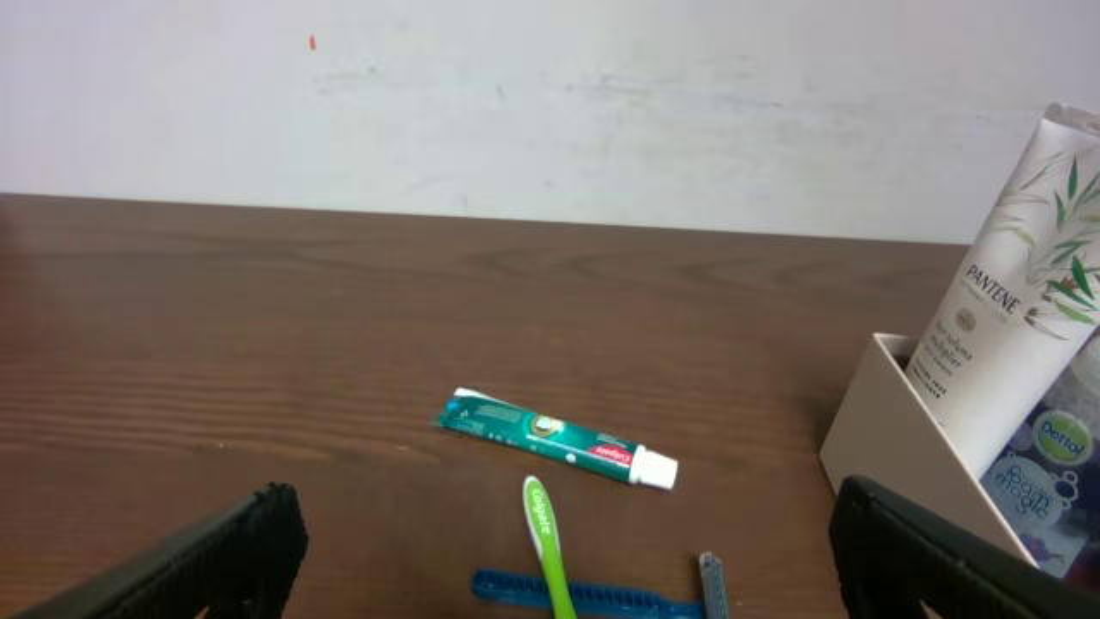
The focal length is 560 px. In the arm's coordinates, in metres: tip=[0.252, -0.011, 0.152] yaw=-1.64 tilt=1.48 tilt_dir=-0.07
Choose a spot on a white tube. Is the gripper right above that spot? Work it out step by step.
White tube: pixel (1018, 315)
Spot straight below the gripper: below the image
Gap right in the image ≈ 0.189 m
Gap up in the image ≈ 0.125 m
Image right, in the arm's axes = (cos(yaw), sin(yaw)) = (cos(-1.64), sin(-1.64)) = (-0.069, -0.998)
Image up, in the arm's axes = (-sin(yaw), cos(yaw)) = (0.998, -0.069)
Move = gap right · image right + gap up · image up = 0.189 · (-0.069, -0.998) + 0.125 · (0.998, -0.069) = (0.112, -0.197) m
New position = tip + move = (0.252, -0.011) + (0.112, -0.197) = (0.364, -0.208) m
Length of the move = √(0.112² + (-0.197)²) = 0.227 m
Lined up (within 0.02 m)? 0.227 ≥ 0.02, so no
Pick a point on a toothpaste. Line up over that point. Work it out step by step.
Toothpaste: pixel (478, 415)
Spot straight below the gripper: below the image
Gap right in the image ≈ -0.032 m
Gap up in the image ≈ 0.190 m
Image right, in the arm's axes = (cos(yaw), sin(yaw)) = (cos(-1.64), sin(-1.64)) = (-0.069, -0.998)
Image up, in the arm's axes = (-sin(yaw), cos(yaw)) = (0.998, -0.069)
Move = gap right · image right + gap up · image up = -0.032 · (-0.069, -0.998) + 0.190 · (0.998, -0.069) = (0.192, 0.019) m
New position = tip + move = (0.252, -0.011) + (0.192, 0.019) = (0.444, 0.008) m
Length of the move = √(0.192² + 0.019²) = 0.193 m
Lined up before the move (within 0.02 m)? 0.193 ≥ 0.02, so no
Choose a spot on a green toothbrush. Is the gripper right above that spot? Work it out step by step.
Green toothbrush: pixel (537, 501)
Spot straight below the gripper: below the image
Gap right in the image ≈ 0.004 m
Gap up in the image ≈ 0.125 m
Image right, in the arm's axes = (cos(yaw), sin(yaw)) = (cos(-1.64), sin(-1.64)) = (-0.069, -0.998)
Image up, in the arm's axes = (-sin(yaw), cos(yaw)) = (0.998, -0.069)
Move = gap right · image right + gap up · image up = 0.004 · (-0.069, -0.998) + 0.125 · (0.998, -0.069) = (0.124, -0.013) m
New position = tip + move = (0.252, -0.011) + (0.124, -0.013) = (0.376, -0.024) m
Length of the move = √(0.124² + (-0.013)²) = 0.125 m
Lined up (within 0.02 m)? 0.125 ≥ 0.02, so no
